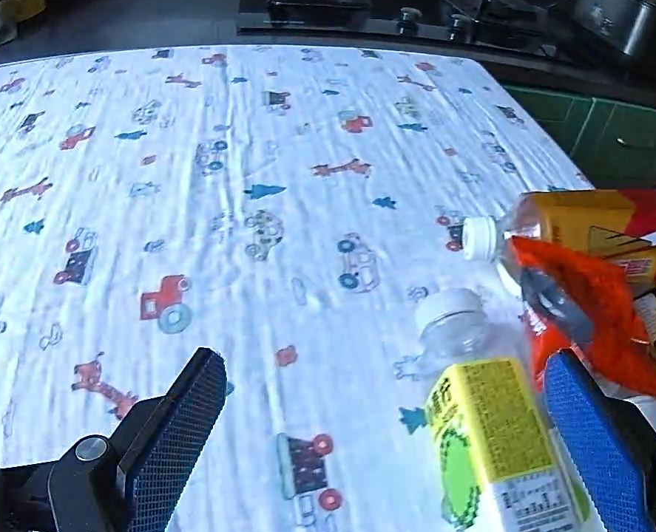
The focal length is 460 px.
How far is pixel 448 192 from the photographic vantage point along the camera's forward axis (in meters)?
0.387

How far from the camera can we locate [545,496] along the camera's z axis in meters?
0.159

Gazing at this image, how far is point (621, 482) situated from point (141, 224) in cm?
33.0

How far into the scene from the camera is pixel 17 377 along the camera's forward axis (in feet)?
0.740

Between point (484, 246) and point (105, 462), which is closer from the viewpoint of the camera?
point (105, 462)

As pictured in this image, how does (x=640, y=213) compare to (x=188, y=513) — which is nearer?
(x=188, y=513)

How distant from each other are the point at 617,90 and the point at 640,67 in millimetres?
126

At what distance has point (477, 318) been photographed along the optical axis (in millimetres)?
241

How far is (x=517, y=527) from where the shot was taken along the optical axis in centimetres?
15.0

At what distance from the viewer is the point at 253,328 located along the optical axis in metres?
0.272

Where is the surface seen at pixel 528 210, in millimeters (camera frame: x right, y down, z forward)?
(131, -35, 278)

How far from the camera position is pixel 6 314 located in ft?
0.830

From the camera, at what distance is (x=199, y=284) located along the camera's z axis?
0.290 metres

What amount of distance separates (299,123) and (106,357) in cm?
29.5

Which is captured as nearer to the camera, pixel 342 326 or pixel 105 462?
pixel 105 462

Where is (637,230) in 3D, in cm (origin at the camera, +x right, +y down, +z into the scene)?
(20.5, -2.1, 25.4)

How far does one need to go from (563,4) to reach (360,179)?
1108mm
